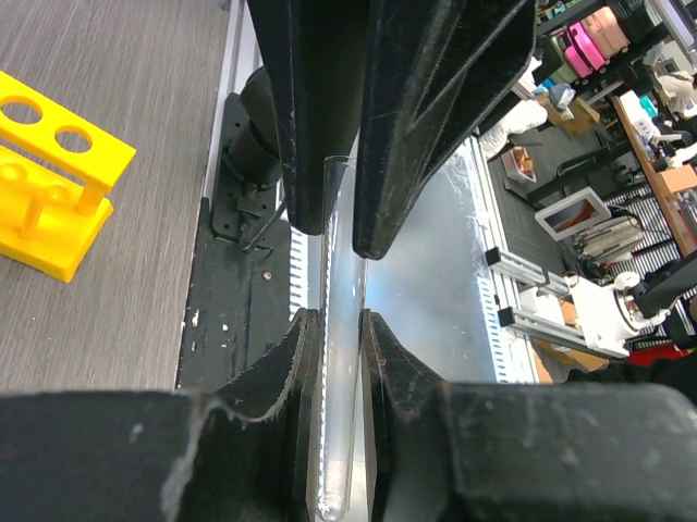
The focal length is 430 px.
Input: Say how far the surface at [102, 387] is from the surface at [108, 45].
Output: 34.7 centimeters.
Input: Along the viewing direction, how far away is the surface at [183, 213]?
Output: 41.6 centimeters.
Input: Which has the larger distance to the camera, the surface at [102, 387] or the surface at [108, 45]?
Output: The surface at [108, 45].
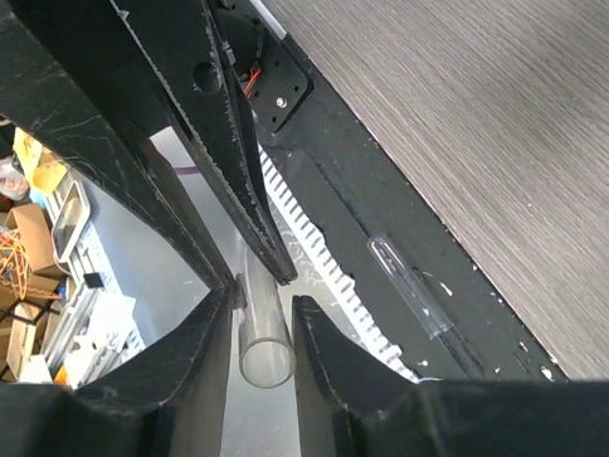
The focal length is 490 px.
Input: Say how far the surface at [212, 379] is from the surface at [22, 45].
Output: 8.6 centimeters.
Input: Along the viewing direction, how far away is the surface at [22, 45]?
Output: 10.8 centimeters.
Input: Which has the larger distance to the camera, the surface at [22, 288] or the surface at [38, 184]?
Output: The surface at [22, 288].
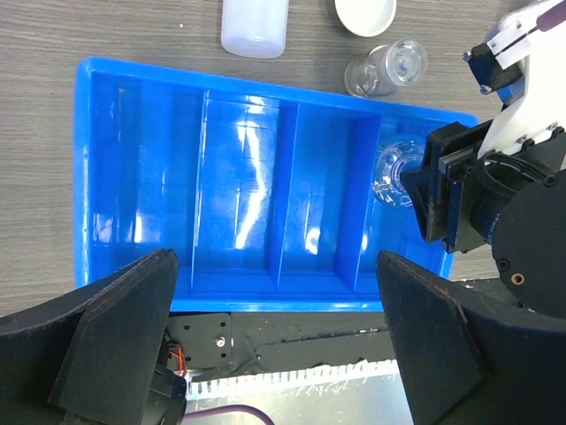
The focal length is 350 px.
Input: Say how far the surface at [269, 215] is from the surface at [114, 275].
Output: 28.0 centimeters.
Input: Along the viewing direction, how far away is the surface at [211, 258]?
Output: 38.2 centimeters.
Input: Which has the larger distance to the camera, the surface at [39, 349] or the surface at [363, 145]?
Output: The surface at [363, 145].
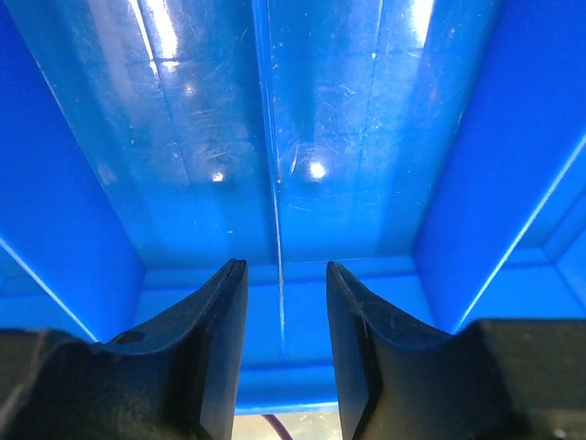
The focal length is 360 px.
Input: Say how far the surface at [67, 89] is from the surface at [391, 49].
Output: 12.0 centimeters.
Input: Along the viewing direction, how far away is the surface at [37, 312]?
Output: 19.9 centimeters.
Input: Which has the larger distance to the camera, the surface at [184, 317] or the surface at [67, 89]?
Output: The surface at [67, 89].
